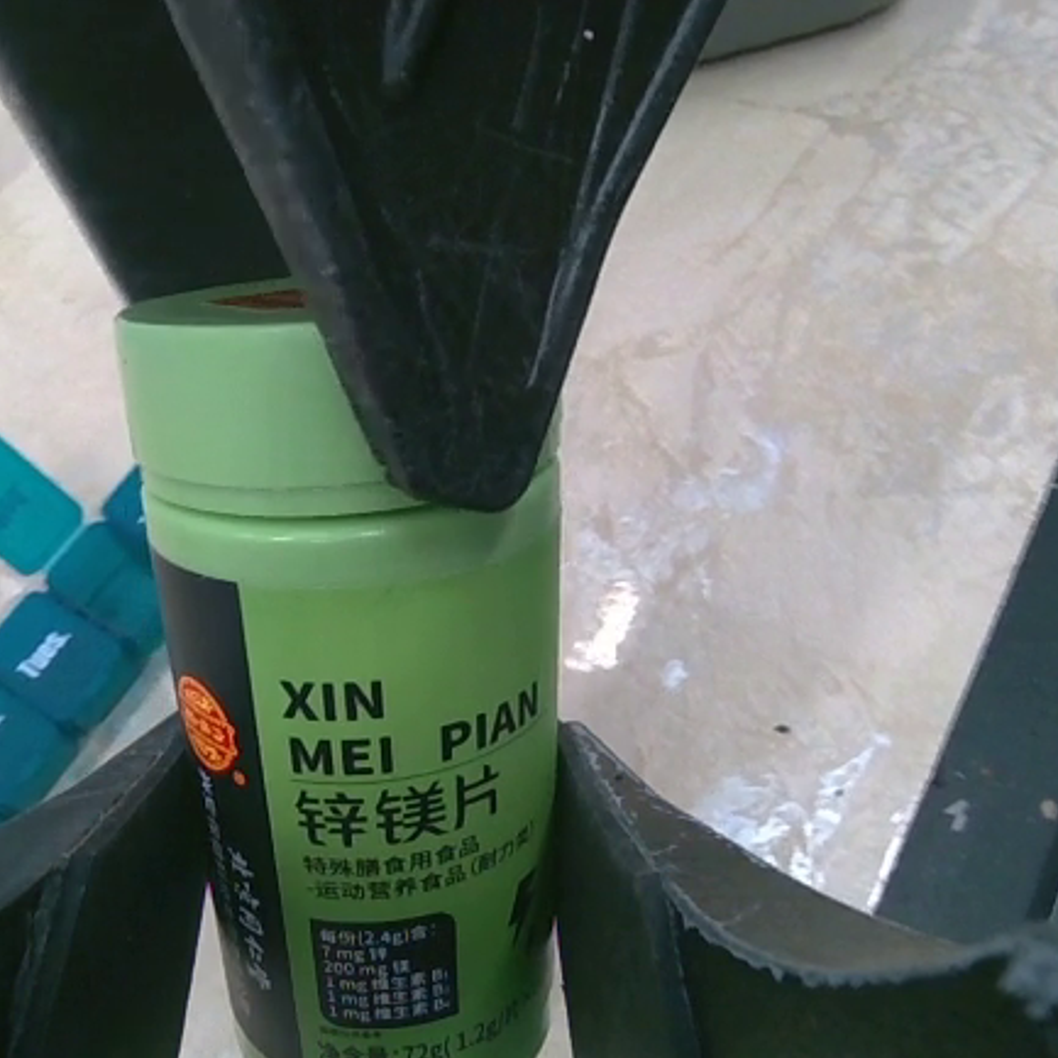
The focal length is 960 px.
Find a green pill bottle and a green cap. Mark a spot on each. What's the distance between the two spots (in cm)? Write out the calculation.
Green pill bottle: pixel (362, 629), depth ≈ 9.6 cm
Green cap: pixel (243, 426), depth ≈ 8.8 cm
Offset across the image ≈ 2.2 cm
Depth offset = 9.6 - 8.8 = 0.8 cm
Total distance = √(offset across the image² + depth offset²) = √(2.2² + 0.8²) = 2.3 cm
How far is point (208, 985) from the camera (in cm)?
25.0
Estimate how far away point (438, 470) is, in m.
0.086
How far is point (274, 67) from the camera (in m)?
0.067
